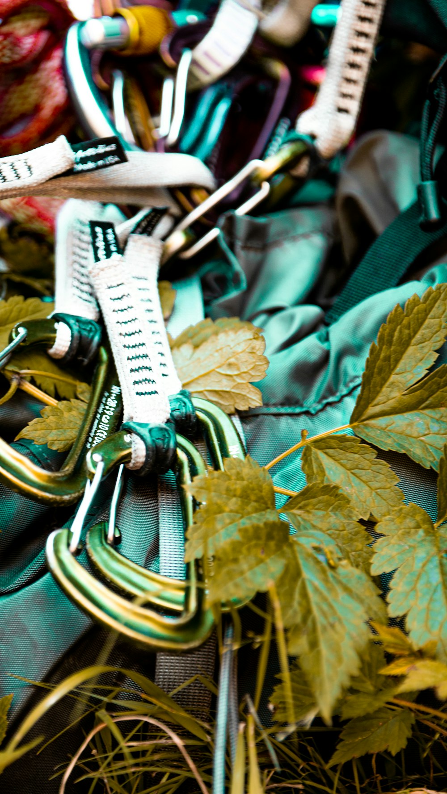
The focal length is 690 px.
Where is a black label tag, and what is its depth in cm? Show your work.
Position in the image: (96, 155)
Edge pixels: (65, 171), (122, 148)
Apparent span = √((122 - 65)² + (171 - 148)²) = 61 px
True span ≈ 3.4 cm
Distance = focal length × true span / apparent span = 690 × 3.4 / 61 = 38.5 cm
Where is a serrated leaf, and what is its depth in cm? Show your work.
Position in the image: (325, 618)
Edge pixels: (314, 532), (328, 719)
Apparent span = √((328 - 314)² + (719 - 532)²) = 188 px
True span ≈ 7.4 cm
Distance = focal length × true span / apparent span = 690 × 7.4 / 188 = 27.2 cm
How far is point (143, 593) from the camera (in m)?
0.29
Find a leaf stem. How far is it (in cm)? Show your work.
Position in the image: (283, 652)
Edge pixels: (272, 582), (293, 725)
Apparent span = √((293 - 272)² + (725 - 582)²) = 145 px
True span ≈ 5.6 cm
Distance = focal length × true span / apparent span = 690 × 5.6 / 145 = 26.6 cm
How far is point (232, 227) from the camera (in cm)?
48.0
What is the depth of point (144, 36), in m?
0.47
